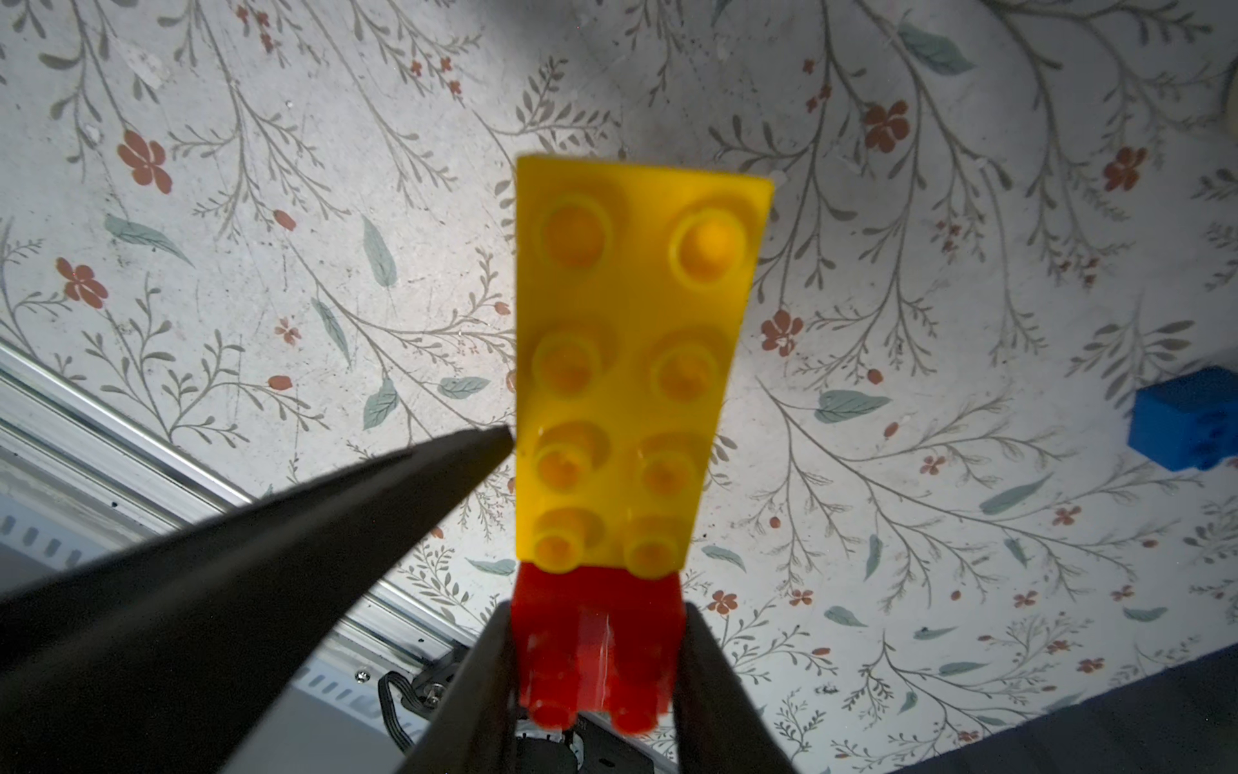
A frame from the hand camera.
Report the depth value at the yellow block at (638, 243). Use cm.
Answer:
5.6 centimeters
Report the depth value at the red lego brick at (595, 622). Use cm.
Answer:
7.9 centimeters
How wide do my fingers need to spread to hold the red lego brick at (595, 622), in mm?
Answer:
30 millimeters
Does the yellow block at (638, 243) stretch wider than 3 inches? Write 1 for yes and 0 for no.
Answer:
0
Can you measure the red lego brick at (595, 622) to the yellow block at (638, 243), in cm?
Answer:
6.2 centimeters
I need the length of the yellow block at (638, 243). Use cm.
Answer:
6.2 centimeters
